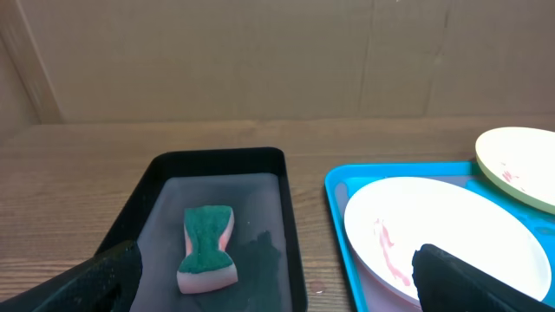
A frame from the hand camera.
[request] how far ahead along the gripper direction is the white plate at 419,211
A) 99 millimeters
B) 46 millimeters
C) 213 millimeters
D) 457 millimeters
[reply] C
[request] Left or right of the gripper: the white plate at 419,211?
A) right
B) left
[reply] A
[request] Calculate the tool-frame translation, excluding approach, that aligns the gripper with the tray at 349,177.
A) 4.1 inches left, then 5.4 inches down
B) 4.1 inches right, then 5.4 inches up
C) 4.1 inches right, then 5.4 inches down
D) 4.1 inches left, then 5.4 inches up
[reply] C
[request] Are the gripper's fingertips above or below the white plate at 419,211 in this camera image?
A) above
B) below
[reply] B
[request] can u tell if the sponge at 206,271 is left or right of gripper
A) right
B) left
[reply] B
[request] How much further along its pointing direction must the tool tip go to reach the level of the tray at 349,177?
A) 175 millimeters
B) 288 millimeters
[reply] B
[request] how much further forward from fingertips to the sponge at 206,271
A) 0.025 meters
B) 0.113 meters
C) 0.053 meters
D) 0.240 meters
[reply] B
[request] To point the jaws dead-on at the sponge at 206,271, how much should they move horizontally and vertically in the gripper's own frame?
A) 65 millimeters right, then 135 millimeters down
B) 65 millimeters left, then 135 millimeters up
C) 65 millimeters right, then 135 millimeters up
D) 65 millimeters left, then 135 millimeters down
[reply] D
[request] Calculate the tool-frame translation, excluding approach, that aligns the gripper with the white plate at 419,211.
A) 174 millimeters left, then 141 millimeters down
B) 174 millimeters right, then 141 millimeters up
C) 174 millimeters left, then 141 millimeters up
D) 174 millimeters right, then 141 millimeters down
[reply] D
